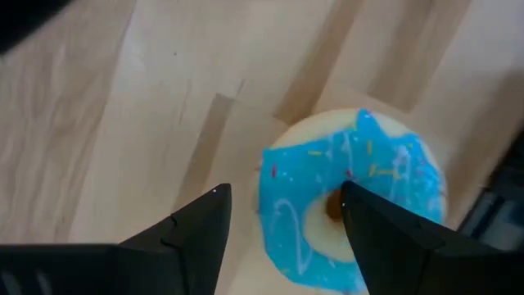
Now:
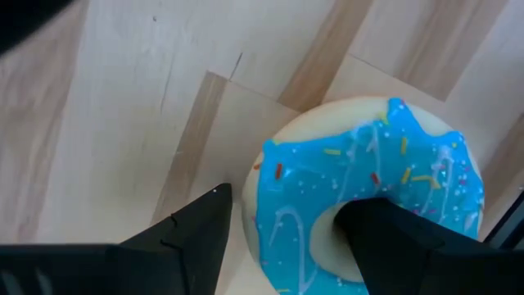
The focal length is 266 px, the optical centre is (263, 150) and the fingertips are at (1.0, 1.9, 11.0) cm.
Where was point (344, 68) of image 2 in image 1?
[327, 89]
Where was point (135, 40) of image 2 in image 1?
[160, 70]
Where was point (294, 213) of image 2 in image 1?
[289, 204]
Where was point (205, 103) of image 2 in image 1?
[215, 117]
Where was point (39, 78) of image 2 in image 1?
[80, 101]
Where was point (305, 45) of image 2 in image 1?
[292, 74]
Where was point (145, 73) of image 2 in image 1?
[167, 94]
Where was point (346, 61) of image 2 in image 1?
[328, 84]
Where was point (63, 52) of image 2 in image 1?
[101, 80]
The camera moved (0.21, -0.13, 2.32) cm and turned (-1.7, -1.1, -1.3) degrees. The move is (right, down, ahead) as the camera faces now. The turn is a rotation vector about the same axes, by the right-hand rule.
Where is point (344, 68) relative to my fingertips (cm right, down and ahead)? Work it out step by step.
Same point in image 1: (327, 89)
Lens distortion: small
Without the rotation = (327, 89) rotated by (1.7, 1.1, 1.3) degrees = (334, 82)
Parallax in y = 82 - 68 = 14 px
Pixels from centre = 82 - 150 = -68 px
Depth = (focal length * move down - pixels from centre * move ahead) / parallax = (266 * (-0.13) - (-68) * 2.32) / 14 = (-34.58 - (-157.76)) / 14 = 123.18 / 14 = 8.8 cm
Right of the camera = (x - centre x) * depth / focal length = (344 - 263) * 8.8 / 266 = 2.7 cm
Down from the camera = (y - centre y) * depth / focal length = (68 - 150) * 8.8 / 266 = -2.7 cm
From the fingertips = (right, down, depth) - fingertips = (2.7, -2.7, 8.8) - (1.0, 1.9, 11.0) = (1.7, -4.6, -2.2) cm
Between the fingers? no
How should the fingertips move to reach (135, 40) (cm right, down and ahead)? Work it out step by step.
Same point in image 1: (160, 70)
Lens distortion: small
Without the rotation = (160, 70) rotated by (1.7, 1.1, 1.3) degrees = (167, 60)
Parallax in x = 167 - 135 = 32 px
Pixels from centre = 167 - 263 = -96 px
Depth = (focal length * move right - pixels from centre * move ahead) / parallax = (266 * 0.21 - (-96) * 2.32) / 32 = (55.86 - (-222.72)) / 32 = 278.58 / 32 = 8.7 cm
Right of the camera = (x - centre x) * depth / focal length = (135 - 263) * 8.7 / 266 = -4.2 cm
Down from the camera = (y - centre y) * depth / focal length = (40 - 150) * 8.7 / 266 = -3.6 cm
From the fingertips = (right, down, depth) - fingertips = (-4.2, -3.6, 8.7) - (1.0, 1.9, 11.0) = (-5.2, -5.5, -2.3) cm
Between the fingers? no
